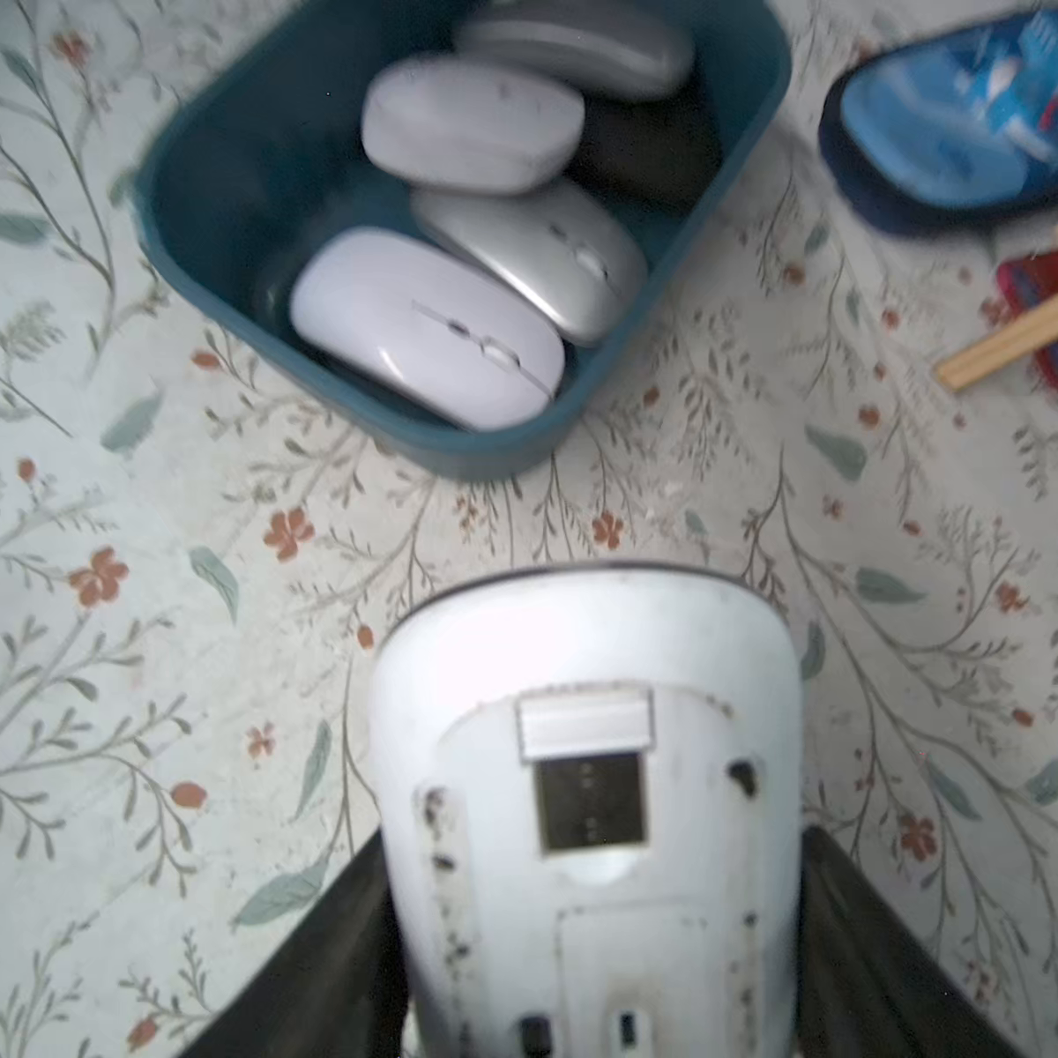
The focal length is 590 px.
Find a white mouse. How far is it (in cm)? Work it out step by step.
Pixel: (420, 321)
Opposite edges: (397, 389), (464, 264)
Apparent span = sqrt((464 - 397)**2 + (389 - 264)**2) = 142 px
True span ~ 5.7 cm
Depth = focal length * true span / apparent span = 590 * 5.7 / 142 = 23.7 cm
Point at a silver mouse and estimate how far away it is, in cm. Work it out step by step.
Pixel: (549, 240)
Opposite edges: (500, 278), (571, 182)
Apparent span = sqrt((571 - 500)**2 + (278 - 182)**2) = 119 px
True span ~ 5.3 cm
Depth = focal length * true span / apparent span = 590 * 5.3 / 119 = 26.3 cm
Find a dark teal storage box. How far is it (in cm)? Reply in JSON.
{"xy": [256, 178], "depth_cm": 22.6}
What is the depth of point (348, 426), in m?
0.24
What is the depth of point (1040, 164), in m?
0.29
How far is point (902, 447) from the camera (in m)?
0.28
